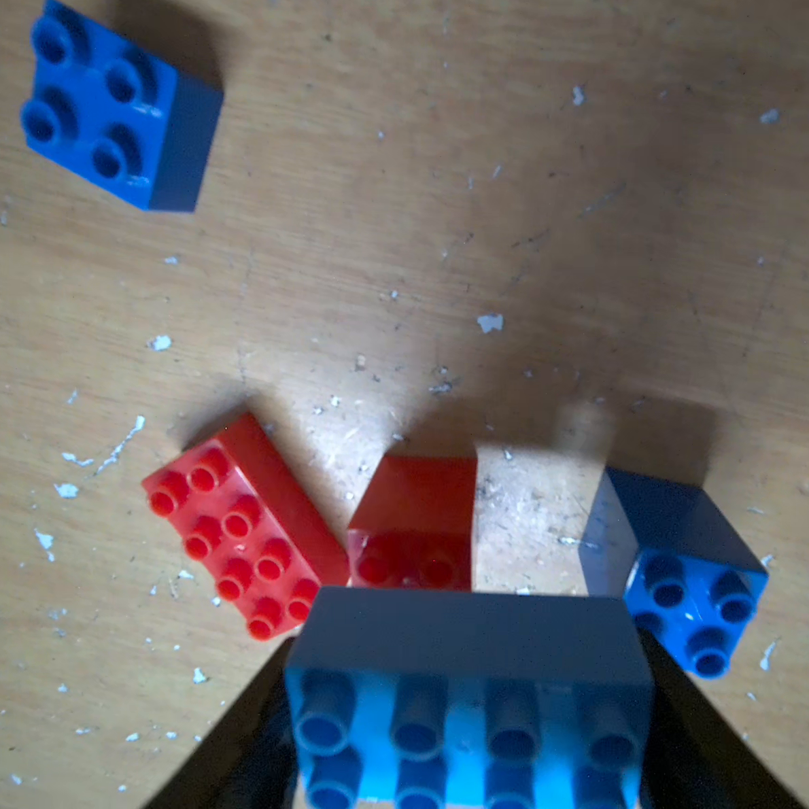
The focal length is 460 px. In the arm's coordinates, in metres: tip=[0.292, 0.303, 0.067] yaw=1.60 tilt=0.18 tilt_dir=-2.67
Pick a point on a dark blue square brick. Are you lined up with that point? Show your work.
Dark blue square brick: at (686, 579)
Spot straight below the gripper: (452, 659)
Error right in the picture ≈ 0.053 m
Error up in the picture ≈ 0.007 m
Picture right, in the arm's axes = (cos(yaw), sin(yaw)) = (cos(1.60), sin(1.60)) = (-0.029, 1.000)
Picture up, in the arm's axes = (-sin(yaw), cos(yaw)) = (-1.000, -0.029)
Move = error right × picture right + error up × picture up = 0.053 × (-0.029, 1.000) + 0.007 × (-1.000, -0.029) = (-0.009, 0.053) m
New position = tip + move = (0.292, 0.303) + (-0.009, 0.053) = (0.283, 0.356) m
Distance to move = √((-0.009)² + 0.053²) = 0.054 m
Lined up (within 0.02 m)? 0.054 ≥ 0.02, so no
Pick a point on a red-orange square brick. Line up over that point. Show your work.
Red-orange square brick: at (411, 529)
Spot straight below the gripper: (452, 659)
Error right in the picture ≈ -0.012 m
Error up in the picture ≈ 0.014 m
Picture right, in the arm's axes = (cos(yaw), sin(yaw)) = (cos(1.60), sin(1.60)) = (-0.029, 1.000)
Picture up, in the arm's axes = (-sin(yaw), cos(yaw)) = (-1.000, -0.029)
Move = error right × picture right + error up × picture up = -0.012 × (-0.029, 1.000) + 0.014 × (-1.000, -0.029) = (-0.014, -0.012) m
New position = tip + move = (0.292, 0.303) + (-0.014, -0.012) = (0.278, 0.291) m
Distance to move = √((-0.014)² + (-0.012)²) = 0.018 m
Lined up before the move (within 0.02 m)? 0.018 < 0.02, so yes
